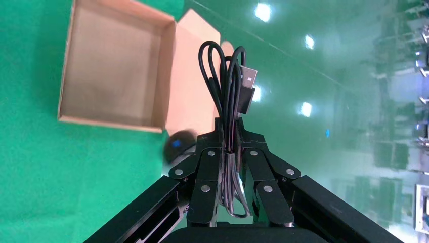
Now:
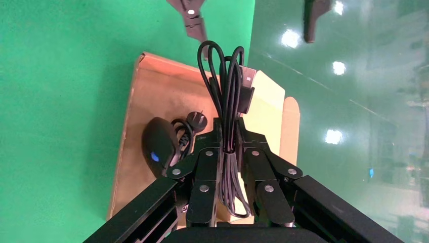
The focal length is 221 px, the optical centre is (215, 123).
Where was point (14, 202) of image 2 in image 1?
out of view
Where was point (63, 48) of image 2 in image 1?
out of view
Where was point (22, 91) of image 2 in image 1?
out of view
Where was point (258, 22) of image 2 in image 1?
out of view
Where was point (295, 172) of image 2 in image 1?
on the gripper
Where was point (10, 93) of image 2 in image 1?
out of view
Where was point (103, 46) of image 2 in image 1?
out of view
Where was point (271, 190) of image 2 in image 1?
on the gripper
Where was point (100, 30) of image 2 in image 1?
out of view
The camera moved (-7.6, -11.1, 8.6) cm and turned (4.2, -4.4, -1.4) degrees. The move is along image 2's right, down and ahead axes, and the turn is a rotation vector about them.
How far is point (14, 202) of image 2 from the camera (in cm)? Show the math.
In image 1: out of view, so can't triangulate
Estimated depth ≈ 25.2 cm
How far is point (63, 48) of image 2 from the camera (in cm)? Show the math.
In image 1: out of view, so can't triangulate
Estimated depth ≈ 28.8 cm
